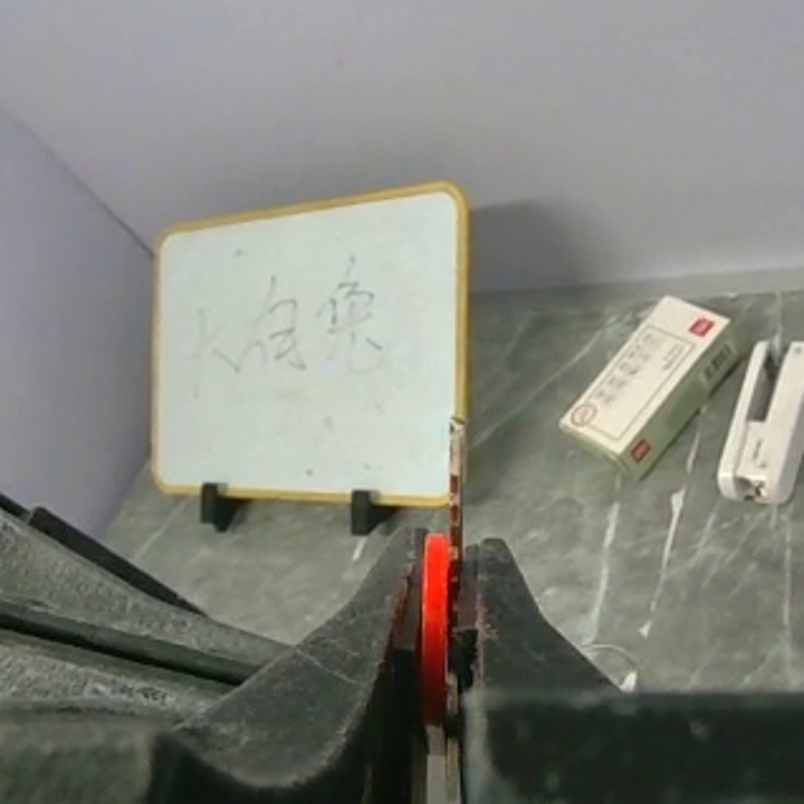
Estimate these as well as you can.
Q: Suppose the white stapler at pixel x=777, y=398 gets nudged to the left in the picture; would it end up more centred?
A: yes
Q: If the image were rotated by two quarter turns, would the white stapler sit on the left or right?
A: left
